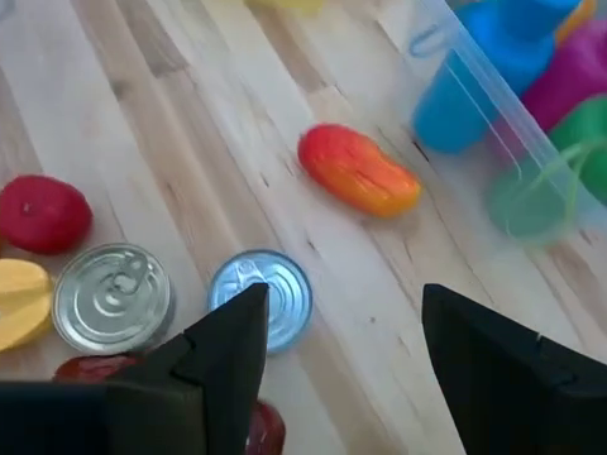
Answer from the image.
When you look at this picture and think about how far things are from the camera, which would you say is nearer, pixel 300,27 or pixel 460,363? Tell me briefly.
Answer:
That's pixel 460,363.
When you look at this picture and think about how far things are from the camera, which would you say is nearer, pixel 486,230 or pixel 445,384? Tell me briefly.
Answer:
That's pixel 445,384.
When you look at this picture and think about how far things are from the camera, which would you say is nearer, pixel 18,75 or pixel 178,292? Tell me briefly.
Answer:
That's pixel 178,292.
Tell me how far into the scene pixel 398,263 sits, measured from the camera. Roughly is fine. Tell me briefly.
Answer:
Roughly 386 millimetres.
